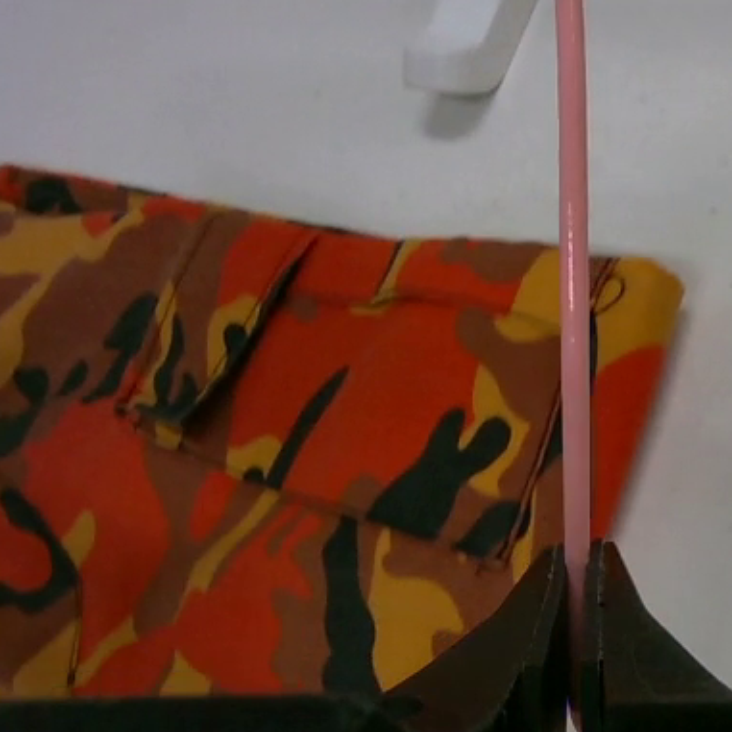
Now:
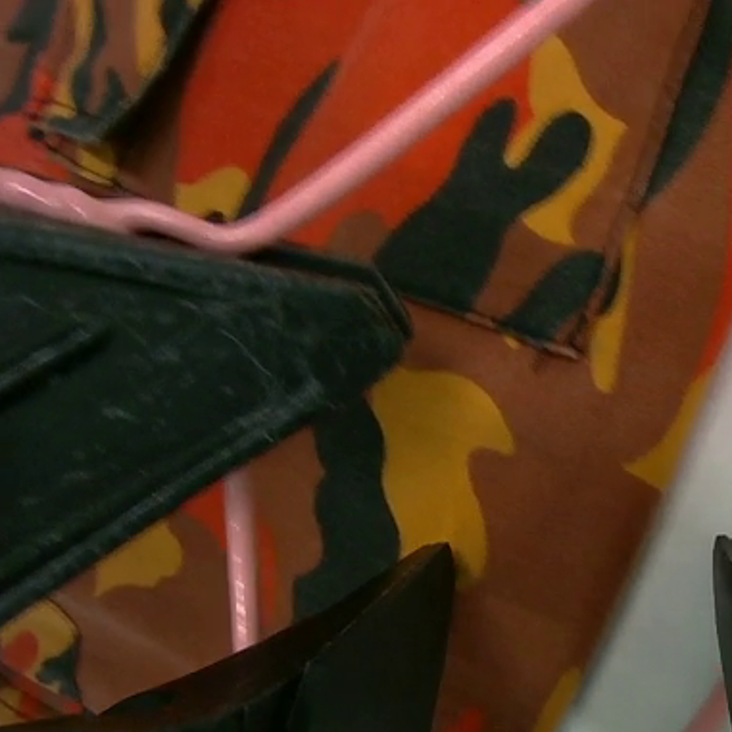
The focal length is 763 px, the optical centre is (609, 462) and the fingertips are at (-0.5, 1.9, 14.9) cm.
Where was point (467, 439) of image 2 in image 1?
[431, 623]
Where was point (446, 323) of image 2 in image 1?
[421, 546]
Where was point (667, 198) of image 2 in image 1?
[554, 469]
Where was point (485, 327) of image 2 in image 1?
[445, 549]
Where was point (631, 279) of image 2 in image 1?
[535, 517]
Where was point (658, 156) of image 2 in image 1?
[547, 445]
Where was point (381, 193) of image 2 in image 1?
[376, 463]
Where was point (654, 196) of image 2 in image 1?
[546, 468]
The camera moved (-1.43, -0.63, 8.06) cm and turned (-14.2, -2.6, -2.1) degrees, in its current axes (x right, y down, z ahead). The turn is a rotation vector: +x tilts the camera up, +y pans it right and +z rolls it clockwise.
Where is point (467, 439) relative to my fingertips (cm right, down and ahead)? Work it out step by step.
In image 1: (431, 623)
Lens distortion: small, but the parallax is too slight for a reliable depth
Depth by eye ≈ 14.9 cm
Right of the camera = (x - centre x) × depth / focal length = (467 - 609) × 14.9 / 763 = -2.8 cm
Down from the camera = (y - centre y) × depth / focal length = (439 - 462) × 14.9 / 763 = -0.4 cm
Offset = (right, down, depth) - fingertips = (-2.8, -0.4, 14.9) - (-0.5, 1.9, 14.9) = (-2.3, -2.3, 0.0) cm
Between the fingers? no
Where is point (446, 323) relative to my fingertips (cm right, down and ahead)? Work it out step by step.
In image 1: (421, 546)
Lens distortion: small
With the camera's turn undone = (421, 546) rotated by (14.2, 2.6, 2.1) degrees = (457, 350)
Shift in y = 350 - 323 = 27 px
Pixels from centre = 350 - 462 = -112 px
Depth = (focal length × move down - pixels from centre × move ahead) / shift = (763 × (-0.63) - (-112) × 8.06) / 27 = (-480.69 - (-902.72)) / 27 = 422.03 / 27 = 15.6 cm
Right of the camera = (x - centre x) × depth / focal length = (446 - 609) × 15.6 / 763 = -3.3 cm
Down from the camera = (y - centre y) × depth / focal length = (323 - 462) × 15.6 / 763 = -2.8 cm
Offset = (right, down, depth) - fingertips = (-3.3, -2.8, 15.6) - (-0.5, 1.9, 14.9) = (-2.8, -4.7, 0.7) cm
Between the fingers? no
